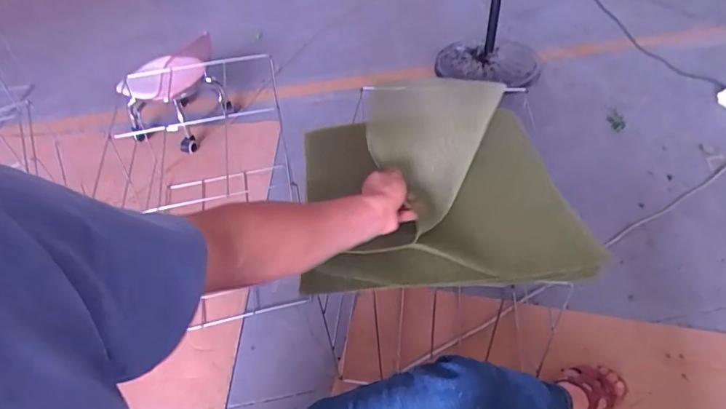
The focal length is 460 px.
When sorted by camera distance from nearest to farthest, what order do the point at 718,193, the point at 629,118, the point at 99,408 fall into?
the point at 99,408 < the point at 718,193 < the point at 629,118

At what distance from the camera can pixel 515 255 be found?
70.2 centimetres

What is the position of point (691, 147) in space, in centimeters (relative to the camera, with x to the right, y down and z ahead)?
(108.8, -18.9, 152.1)

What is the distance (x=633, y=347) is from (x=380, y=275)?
28.19 inches

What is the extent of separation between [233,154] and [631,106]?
1499mm

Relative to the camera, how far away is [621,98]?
69.92 inches

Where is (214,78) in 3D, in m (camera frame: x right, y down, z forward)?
(-0.552, -0.468, 1.712)

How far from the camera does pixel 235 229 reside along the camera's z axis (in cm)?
47.1

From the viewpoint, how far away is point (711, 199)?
1.34 metres

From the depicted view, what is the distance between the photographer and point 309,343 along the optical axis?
1.09 m

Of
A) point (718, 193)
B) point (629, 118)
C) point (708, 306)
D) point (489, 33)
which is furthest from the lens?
point (489, 33)

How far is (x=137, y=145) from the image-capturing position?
1548 mm

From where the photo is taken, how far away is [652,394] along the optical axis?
94.9 cm

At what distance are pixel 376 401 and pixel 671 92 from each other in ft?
5.74

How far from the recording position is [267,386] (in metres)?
1.02

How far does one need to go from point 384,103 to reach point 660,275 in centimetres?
82.4

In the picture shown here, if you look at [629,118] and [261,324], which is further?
[629,118]

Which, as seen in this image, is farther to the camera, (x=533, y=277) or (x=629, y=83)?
(x=629, y=83)

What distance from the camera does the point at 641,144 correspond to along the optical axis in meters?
1.59

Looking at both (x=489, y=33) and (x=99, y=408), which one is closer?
(x=99, y=408)

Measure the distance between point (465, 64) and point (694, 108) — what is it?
0.85 metres

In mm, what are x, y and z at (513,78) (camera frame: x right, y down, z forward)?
(623, -524, 1905)

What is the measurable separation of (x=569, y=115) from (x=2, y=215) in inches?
73.26
